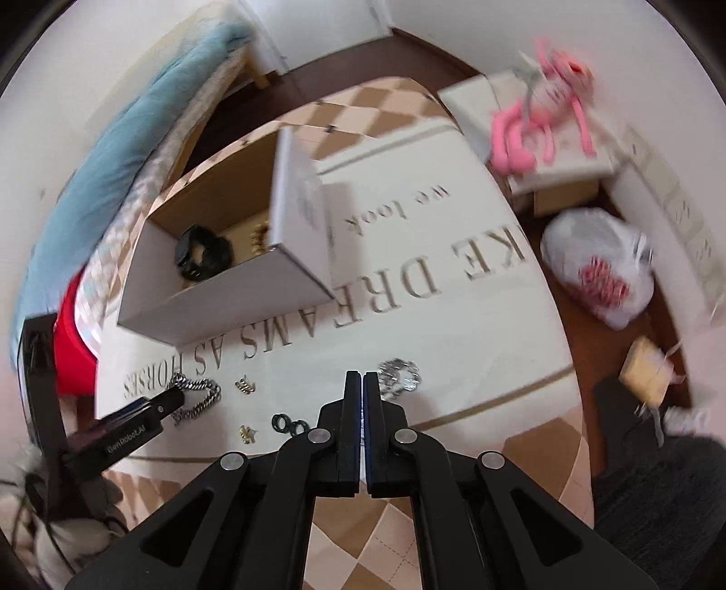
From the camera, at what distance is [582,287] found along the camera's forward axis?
412 millimetres

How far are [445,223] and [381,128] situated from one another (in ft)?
0.463

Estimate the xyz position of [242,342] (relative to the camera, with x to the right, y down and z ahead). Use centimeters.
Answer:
(-9.2, 2.6, 20.4)

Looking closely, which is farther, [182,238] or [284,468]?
[182,238]

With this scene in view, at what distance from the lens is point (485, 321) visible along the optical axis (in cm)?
15.3

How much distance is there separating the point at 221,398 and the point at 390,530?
6.14 inches

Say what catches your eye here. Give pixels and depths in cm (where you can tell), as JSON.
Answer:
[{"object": "pink plush toy", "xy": [540, 123], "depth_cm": 45.9}, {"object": "rug", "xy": [477, 327], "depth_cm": 15.3}, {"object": "white plastic bag", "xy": [599, 272], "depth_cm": 36.5}, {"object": "crumpled thin silver chain", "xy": [399, 375]}]

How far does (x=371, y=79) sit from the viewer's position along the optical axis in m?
1.110

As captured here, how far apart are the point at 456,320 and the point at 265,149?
0.189m

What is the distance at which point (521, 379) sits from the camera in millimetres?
135

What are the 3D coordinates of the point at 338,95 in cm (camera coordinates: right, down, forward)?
(-2.9, -28.5, 29.5)

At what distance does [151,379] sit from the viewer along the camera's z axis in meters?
0.231

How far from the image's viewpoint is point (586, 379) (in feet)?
1.498

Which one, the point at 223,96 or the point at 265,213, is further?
the point at 223,96

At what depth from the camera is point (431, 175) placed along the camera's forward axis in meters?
0.201

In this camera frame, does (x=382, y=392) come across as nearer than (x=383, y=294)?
Yes

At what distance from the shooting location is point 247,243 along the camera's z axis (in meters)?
0.238

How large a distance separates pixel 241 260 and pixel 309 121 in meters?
0.202
